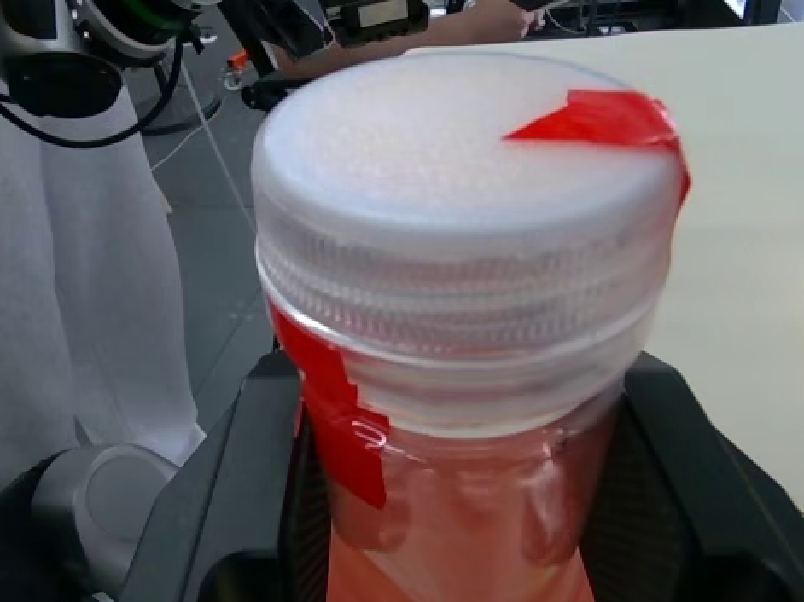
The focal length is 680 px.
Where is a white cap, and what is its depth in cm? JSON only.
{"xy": [384, 266], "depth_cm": 5.3}
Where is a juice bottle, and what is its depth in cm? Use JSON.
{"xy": [499, 369], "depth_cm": 5.6}
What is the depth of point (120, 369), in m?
0.880
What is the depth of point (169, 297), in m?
0.882
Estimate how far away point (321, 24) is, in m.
0.187
